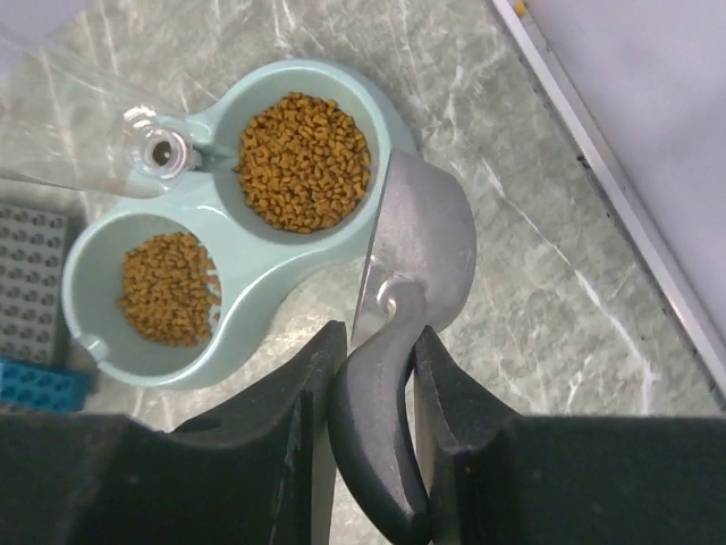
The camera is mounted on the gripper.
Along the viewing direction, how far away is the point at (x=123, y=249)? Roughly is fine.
41 cm
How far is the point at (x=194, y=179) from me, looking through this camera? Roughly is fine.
36 cm
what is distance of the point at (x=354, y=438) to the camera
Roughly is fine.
10 cm
